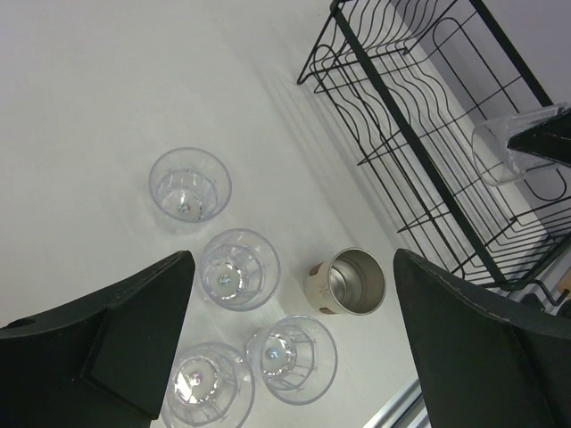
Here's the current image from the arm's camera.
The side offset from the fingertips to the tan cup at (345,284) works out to 0.071 m right.
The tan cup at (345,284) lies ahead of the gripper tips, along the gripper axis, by 0.145 m.
